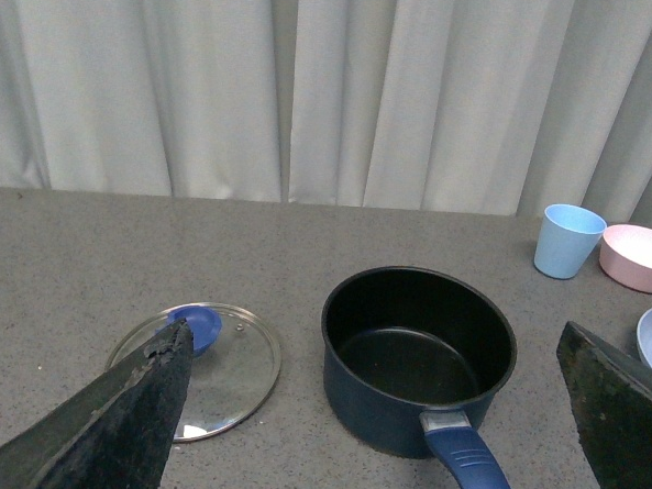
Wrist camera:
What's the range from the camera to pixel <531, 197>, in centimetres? 75.0cm
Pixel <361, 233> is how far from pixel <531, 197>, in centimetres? 31.8cm
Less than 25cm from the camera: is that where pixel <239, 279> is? No
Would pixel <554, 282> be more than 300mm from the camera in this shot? Yes
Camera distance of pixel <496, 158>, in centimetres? 68.3cm
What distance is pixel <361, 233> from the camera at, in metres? 0.669m
